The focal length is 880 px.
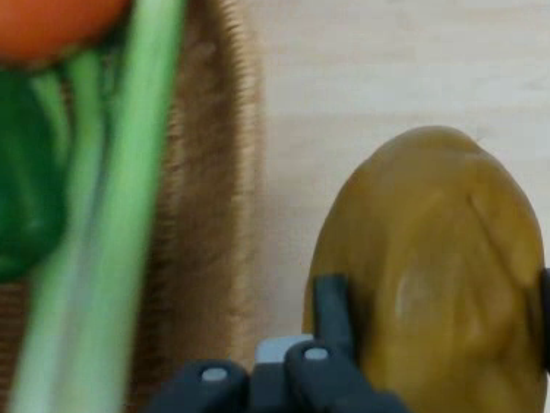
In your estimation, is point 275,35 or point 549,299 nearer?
point 549,299

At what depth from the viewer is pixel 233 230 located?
331 mm

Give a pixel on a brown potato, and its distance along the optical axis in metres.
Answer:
(441, 284), 0.176 metres

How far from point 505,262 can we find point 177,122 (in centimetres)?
24.3

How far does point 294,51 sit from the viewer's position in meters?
0.409

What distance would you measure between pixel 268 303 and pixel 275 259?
0.065 feet

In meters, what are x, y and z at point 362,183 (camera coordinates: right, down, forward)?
(0.020, -0.005, 0.205)

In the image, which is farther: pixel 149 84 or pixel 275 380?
pixel 149 84

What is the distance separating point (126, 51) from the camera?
35.1 cm

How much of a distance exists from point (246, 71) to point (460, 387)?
0.615 ft

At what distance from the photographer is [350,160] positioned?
1.304 ft

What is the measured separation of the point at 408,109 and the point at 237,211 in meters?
0.111

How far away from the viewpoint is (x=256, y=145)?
33.4 centimetres

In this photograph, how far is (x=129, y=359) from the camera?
1.174 ft

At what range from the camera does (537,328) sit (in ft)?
0.607

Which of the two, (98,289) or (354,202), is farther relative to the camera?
(98,289)

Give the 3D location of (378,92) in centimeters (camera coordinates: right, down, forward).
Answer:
(4.7, -5.2, 40.1)

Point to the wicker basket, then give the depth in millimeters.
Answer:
(206,160), 389 millimeters

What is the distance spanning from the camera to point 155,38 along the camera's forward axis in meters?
0.342
